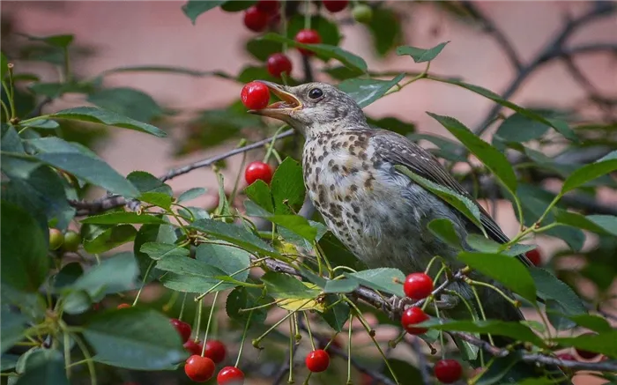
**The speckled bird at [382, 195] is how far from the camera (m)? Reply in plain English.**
Seen from the camera, the speckled bird at [382, 195] lies at a depth of 0.827 meters.

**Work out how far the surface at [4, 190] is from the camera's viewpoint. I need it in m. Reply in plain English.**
In this image, the depth of the surface at [4, 190] is roughly 0.651 meters.

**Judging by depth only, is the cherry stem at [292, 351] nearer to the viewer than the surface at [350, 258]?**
yes

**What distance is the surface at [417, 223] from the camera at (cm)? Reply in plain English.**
The camera is separated from the surface at [417, 223] by 82.7 centimeters.

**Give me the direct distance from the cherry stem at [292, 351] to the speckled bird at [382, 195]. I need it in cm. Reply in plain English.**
The actual distance between the cherry stem at [292, 351] and the speckled bird at [382, 195] is close to 14.4 centimeters.

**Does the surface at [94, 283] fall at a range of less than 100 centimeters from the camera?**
yes

